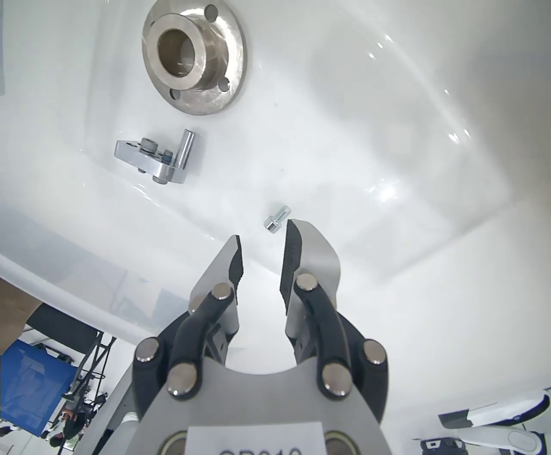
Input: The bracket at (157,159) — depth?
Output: 133 millimetres
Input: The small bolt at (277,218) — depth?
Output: 163 millimetres
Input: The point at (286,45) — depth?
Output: 103 millimetres
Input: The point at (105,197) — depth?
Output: 183 millimetres
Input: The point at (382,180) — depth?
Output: 137 millimetres
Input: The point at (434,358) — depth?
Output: 263 millimetres
